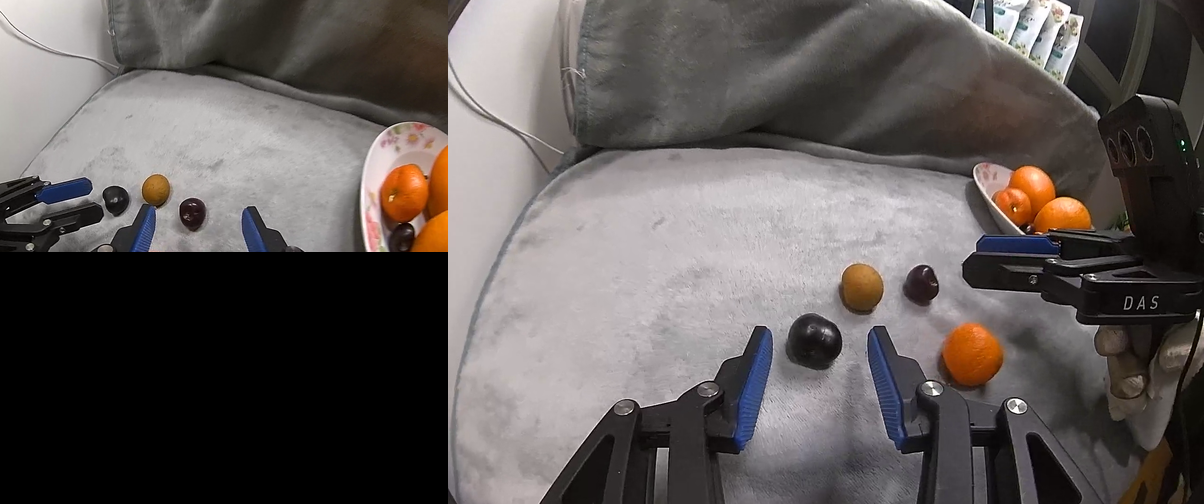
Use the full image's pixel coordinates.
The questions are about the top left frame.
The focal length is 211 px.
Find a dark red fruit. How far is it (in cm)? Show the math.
Pixel: (193, 213)
Opposite edges: (179, 214), (206, 214)
Apparent span = 206 - 179 = 27 px
True span ≈ 2.0 cm
Distance from the camera = focal length × true span / apparent span = 211 × 2.0 / 27 = 15.6 cm
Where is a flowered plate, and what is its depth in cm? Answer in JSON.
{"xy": [376, 159], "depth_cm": 11.8}
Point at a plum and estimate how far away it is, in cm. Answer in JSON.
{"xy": [115, 200], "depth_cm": 18.3}
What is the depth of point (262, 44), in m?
0.215
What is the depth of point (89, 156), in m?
0.261
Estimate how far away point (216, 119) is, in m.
0.231
